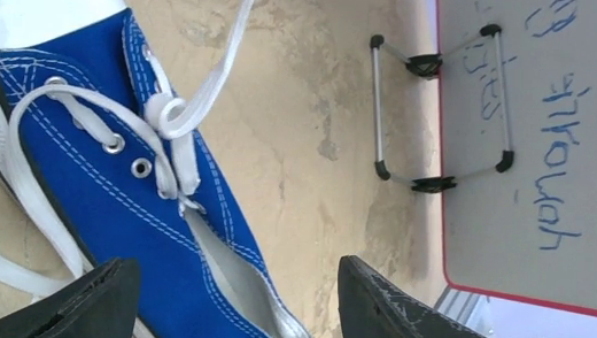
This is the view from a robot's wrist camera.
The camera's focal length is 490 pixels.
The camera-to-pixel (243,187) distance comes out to thirty-five centimetres.
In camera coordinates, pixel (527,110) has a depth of forty-nine centimetres.
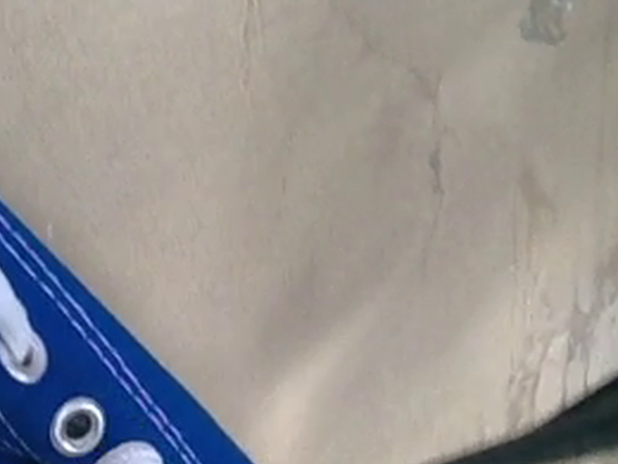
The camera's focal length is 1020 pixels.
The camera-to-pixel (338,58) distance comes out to twenty-nine centimetres.
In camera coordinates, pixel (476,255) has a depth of thirty-six centimetres.
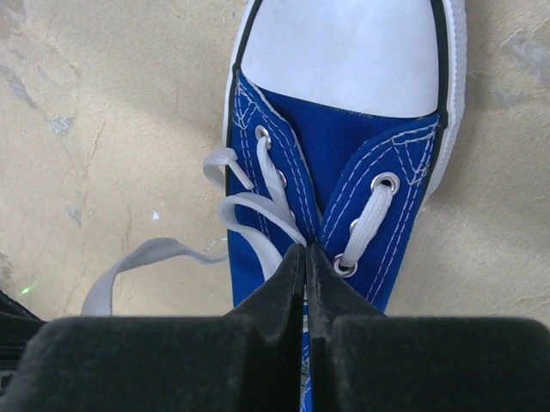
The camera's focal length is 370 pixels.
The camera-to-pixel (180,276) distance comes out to twenty-six centimetres.
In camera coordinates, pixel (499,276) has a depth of sixteen centimetres.
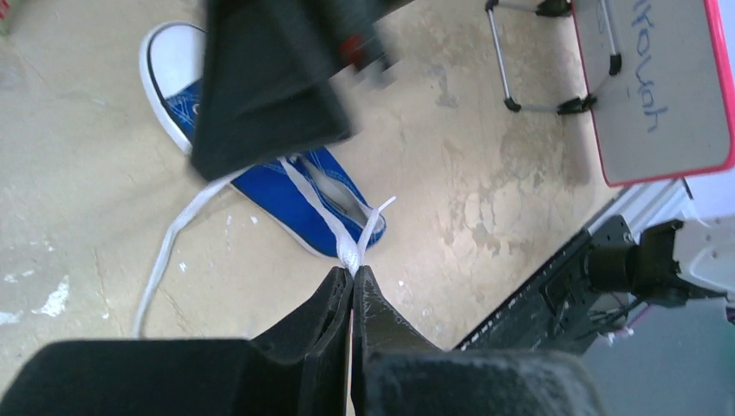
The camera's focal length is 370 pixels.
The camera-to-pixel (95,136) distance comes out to thirty centimetres.
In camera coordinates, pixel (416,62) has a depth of forty-four centimetres.
